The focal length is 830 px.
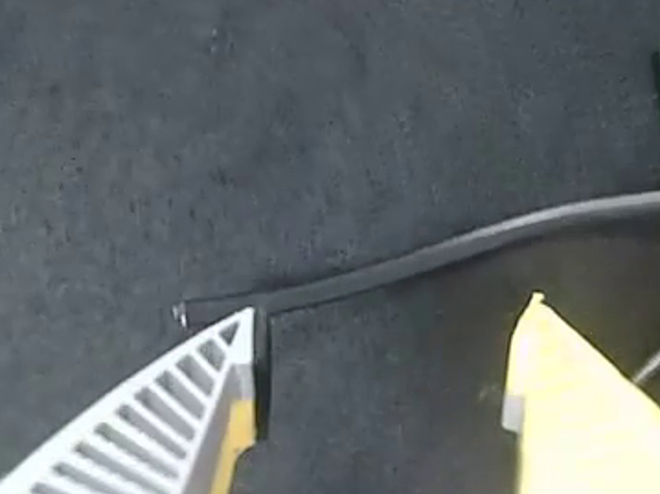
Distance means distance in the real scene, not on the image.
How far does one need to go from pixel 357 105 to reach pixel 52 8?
0.223 ft

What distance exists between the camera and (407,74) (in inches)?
6.60

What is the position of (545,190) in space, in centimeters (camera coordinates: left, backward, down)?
(-4.3, -16.7, -1.1)

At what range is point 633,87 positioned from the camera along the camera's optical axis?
0.164 meters

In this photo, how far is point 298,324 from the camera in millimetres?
174

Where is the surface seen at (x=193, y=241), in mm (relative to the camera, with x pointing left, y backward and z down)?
(29, -175, -1)

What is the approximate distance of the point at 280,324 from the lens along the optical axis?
0.174 m

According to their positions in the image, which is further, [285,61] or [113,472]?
[285,61]

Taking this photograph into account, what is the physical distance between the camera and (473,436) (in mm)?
173

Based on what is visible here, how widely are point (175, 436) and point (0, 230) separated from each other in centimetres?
9.8

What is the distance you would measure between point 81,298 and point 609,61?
0.118 m

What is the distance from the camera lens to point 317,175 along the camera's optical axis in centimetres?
17.1

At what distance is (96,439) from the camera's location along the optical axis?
9.8 cm

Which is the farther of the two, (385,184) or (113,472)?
(385,184)

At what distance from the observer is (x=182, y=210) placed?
174 millimetres

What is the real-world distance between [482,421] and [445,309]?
0.078 ft

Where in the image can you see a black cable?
(565, 219)
